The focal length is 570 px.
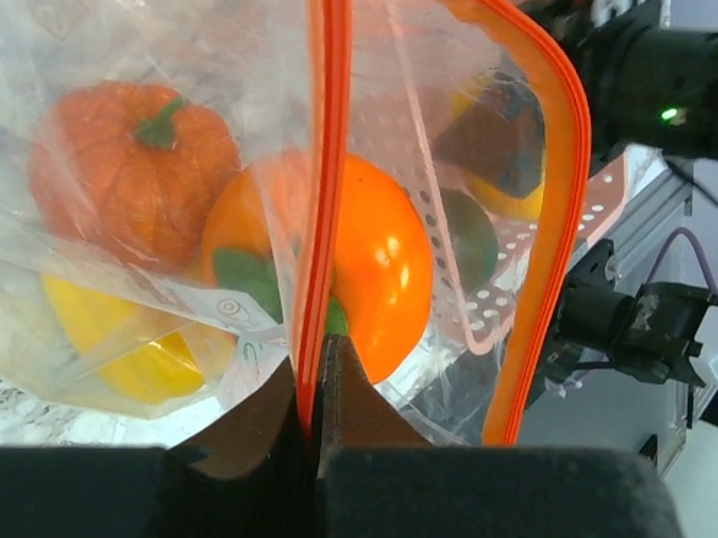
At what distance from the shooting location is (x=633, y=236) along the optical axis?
677 millimetres

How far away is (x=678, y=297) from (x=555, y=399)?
0.19m

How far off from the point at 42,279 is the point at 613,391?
697 mm

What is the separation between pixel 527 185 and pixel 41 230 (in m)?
0.24

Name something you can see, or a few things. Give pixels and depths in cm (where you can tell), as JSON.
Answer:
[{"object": "ribbed matte orange pumpkin", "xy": [129, 165]}, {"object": "orange zipper strip", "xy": [322, 139]}, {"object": "yellow pepper", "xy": [120, 349], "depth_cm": 26.5}, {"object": "smooth glossy orange fruit", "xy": [381, 261], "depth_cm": 17.3}]

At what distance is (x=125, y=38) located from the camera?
26.0 cm

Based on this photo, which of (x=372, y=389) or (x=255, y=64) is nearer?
(x=372, y=389)

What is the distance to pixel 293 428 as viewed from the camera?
0.277 ft

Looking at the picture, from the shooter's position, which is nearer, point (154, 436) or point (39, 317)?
point (39, 317)

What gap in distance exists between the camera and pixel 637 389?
0.80 m

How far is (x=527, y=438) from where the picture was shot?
61.5 cm

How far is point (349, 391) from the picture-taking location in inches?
4.00

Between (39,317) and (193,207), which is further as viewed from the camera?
(39,317)

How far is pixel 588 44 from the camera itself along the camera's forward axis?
267mm

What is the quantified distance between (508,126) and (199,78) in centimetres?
16.3

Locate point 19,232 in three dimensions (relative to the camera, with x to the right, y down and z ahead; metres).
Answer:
(-0.148, -0.016, 0.243)

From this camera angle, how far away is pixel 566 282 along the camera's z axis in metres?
0.58

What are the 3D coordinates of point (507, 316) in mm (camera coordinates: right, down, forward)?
(98, 31, 377)
